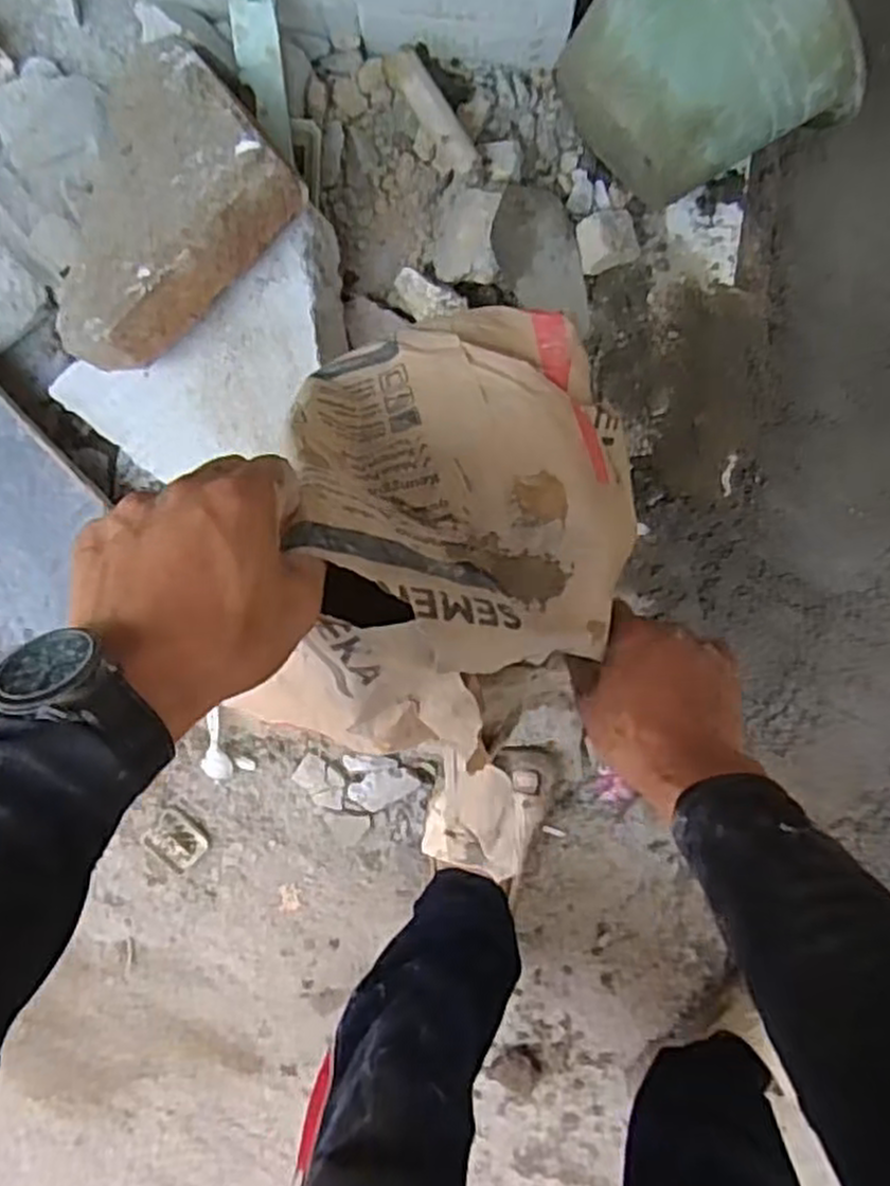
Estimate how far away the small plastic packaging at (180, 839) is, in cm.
99.1
